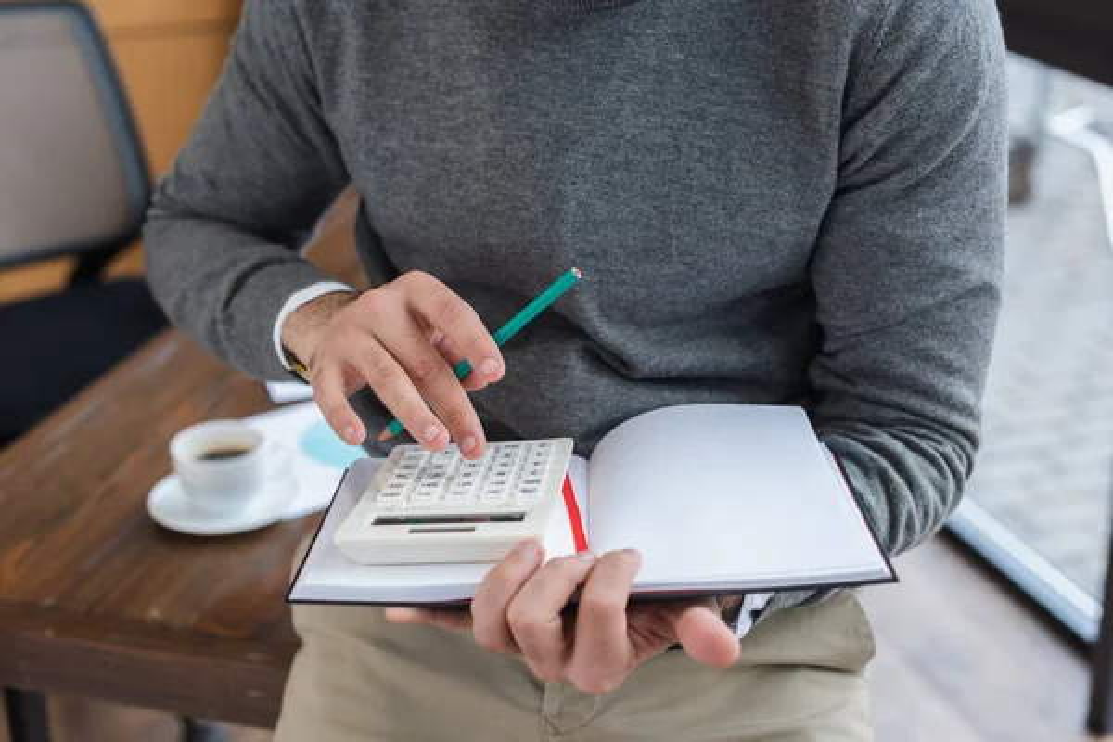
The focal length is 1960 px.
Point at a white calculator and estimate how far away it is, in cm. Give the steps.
Pixel: (457, 503)
Endpoints: (334, 537), (566, 472)
Apparent size = √((566 - 334)² + (537 - 472)²) = 241 px
True size ≈ 13.7 cm
Depth = focal length · true size / apparent size = 1960 · 13.7 / 241 = 111.4 cm
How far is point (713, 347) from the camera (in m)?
1.274
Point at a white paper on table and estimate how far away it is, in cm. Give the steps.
Pixel: (308, 453)
Endpoints: (286, 407), (329, 501)
Apparent size = √((329 - 286)² + (501 - 407)²) = 103 px
True size ≈ 8.1 cm
Depth = focal length · true size / apparent size = 1960 · 8.1 / 103 = 154.1 cm
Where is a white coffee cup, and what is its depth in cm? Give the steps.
Pixel: (225, 464)
Endpoints: (173, 464), (288, 464)
Apparent size = 288 - 173 = 115 px
True size ≈ 8.4 cm
Depth = focal length · true size / apparent size = 1960 · 8.4 / 115 = 143.2 cm
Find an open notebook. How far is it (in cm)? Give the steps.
Pixel: (661, 511)
Endpoints: (305, 561), (850, 494)
Apparent size = √((850 - 305)² + (561 - 494)²) = 549 px
True size ≈ 31.1 cm
Depth = focal length · true size / apparent size = 1960 · 31.1 / 549 = 111.0 cm
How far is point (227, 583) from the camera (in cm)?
137.0
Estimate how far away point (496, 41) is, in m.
1.257
